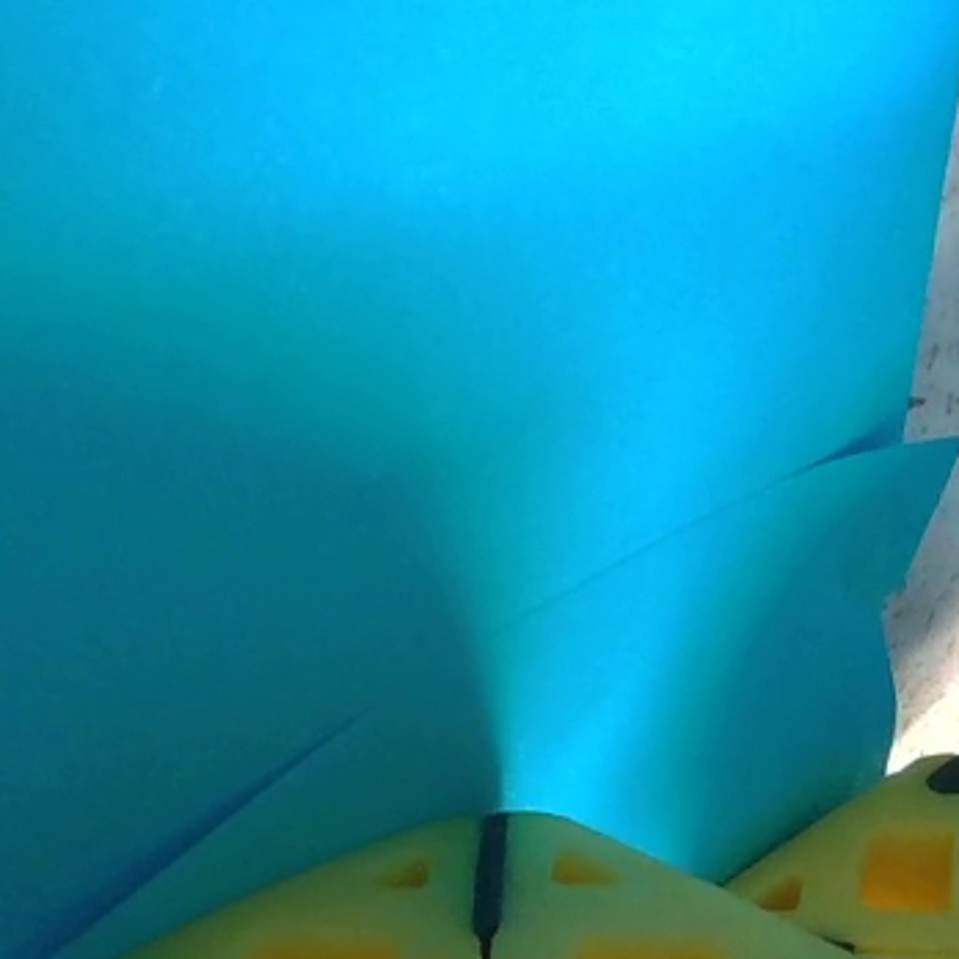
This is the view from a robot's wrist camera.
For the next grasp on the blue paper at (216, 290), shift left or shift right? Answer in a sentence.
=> Horizontally, the blue paper at (216, 290) is offset from the gripper to the left.
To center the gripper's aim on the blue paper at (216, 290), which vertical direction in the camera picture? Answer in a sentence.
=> In the camera picture, the jaws need to travel toward the blue paper at (216, 290) by going up.
